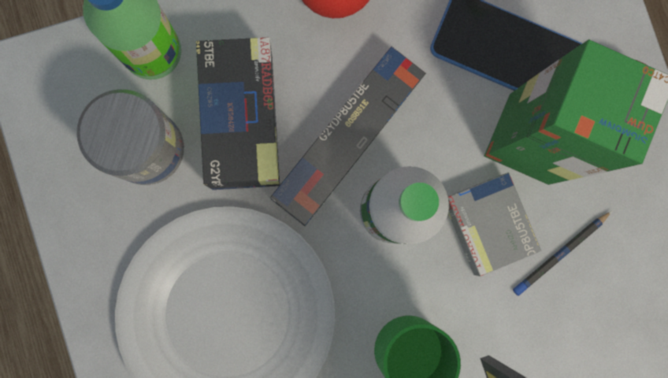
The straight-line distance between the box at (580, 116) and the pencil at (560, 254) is 22.6 cm.
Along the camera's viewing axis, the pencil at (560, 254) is 71.7 cm out.
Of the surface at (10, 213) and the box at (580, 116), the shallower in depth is the box at (580, 116).
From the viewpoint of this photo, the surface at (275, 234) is 69.8 cm away.
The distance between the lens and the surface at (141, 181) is 66.5 cm.
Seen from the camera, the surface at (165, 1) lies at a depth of 72.5 cm.
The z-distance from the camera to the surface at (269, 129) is 64.6 cm.
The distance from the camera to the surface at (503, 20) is 73.2 cm.
